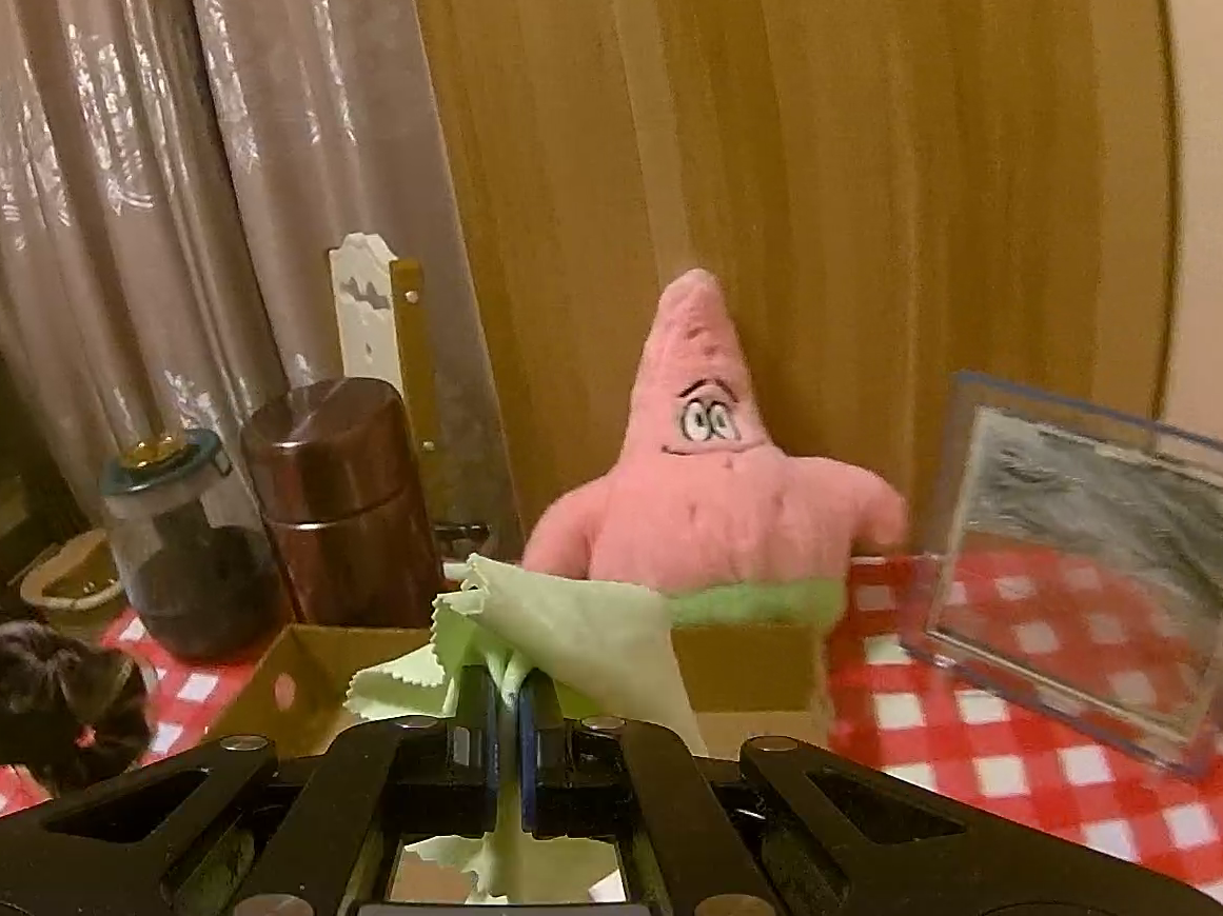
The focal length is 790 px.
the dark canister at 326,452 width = 10.2cm
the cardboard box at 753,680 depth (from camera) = 42.1cm
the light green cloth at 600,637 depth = 14.6cm
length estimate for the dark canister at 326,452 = 16.4cm
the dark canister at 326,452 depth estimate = 45.5cm
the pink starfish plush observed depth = 41.3cm
